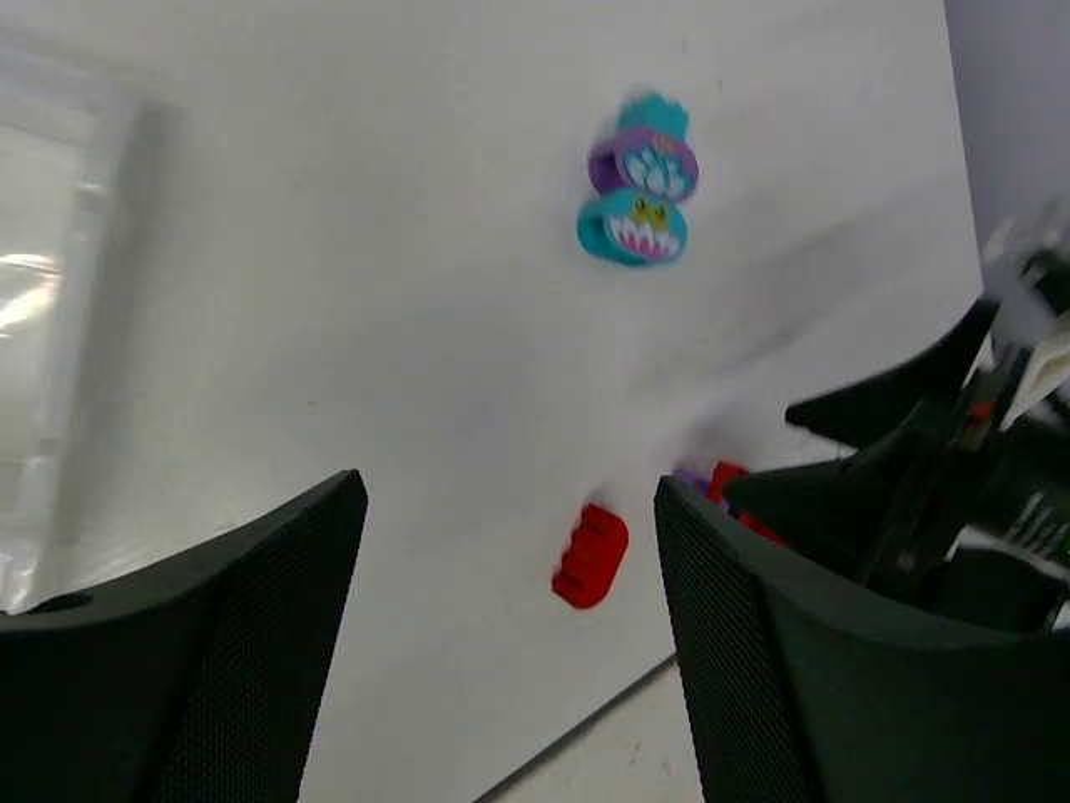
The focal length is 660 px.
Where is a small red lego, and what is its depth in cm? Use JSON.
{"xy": [596, 551], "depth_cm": 39.2}
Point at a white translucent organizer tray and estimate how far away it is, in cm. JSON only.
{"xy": [69, 116], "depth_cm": 27.4}
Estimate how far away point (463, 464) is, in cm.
37.9
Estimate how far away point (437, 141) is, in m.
0.346
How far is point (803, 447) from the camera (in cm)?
50.4
